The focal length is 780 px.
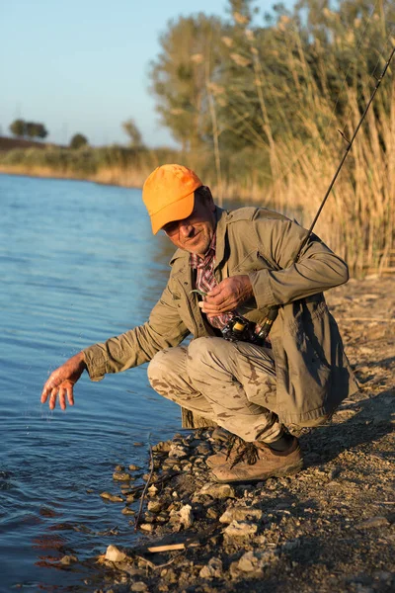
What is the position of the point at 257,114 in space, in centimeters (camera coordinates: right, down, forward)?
(96, -292, 1252)

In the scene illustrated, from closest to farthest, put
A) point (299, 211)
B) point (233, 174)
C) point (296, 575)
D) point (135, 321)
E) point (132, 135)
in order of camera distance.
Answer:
point (296, 575)
point (135, 321)
point (299, 211)
point (233, 174)
point (132, 135)

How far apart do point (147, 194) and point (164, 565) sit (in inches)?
58.6

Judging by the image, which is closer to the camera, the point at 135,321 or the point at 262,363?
the point at 262,363

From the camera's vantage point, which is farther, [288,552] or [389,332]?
[389,332]

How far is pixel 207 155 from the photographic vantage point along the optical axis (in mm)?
28859

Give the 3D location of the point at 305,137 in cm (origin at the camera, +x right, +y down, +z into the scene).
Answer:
(136, -200, 985)

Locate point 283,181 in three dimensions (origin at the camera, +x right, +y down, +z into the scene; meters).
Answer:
(1.13, -1.51, 10.23)

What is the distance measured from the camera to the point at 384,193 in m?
8.94

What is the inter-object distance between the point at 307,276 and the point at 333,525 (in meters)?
0.99

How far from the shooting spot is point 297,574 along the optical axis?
2633 millimetres

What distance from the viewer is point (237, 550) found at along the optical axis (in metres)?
2.89

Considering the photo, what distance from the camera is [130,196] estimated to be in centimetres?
3128

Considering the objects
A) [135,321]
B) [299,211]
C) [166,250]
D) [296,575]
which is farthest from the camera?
[166,250]

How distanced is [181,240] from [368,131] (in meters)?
6.66

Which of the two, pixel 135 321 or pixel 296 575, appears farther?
pixel 135 321

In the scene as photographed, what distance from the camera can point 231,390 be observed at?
136 inches

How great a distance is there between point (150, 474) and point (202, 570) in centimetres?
93

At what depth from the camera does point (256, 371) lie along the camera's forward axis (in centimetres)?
337

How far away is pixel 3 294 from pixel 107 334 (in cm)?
232

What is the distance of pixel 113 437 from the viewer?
177 inches

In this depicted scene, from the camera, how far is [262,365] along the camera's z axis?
11.1 feet

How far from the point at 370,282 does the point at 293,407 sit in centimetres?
581
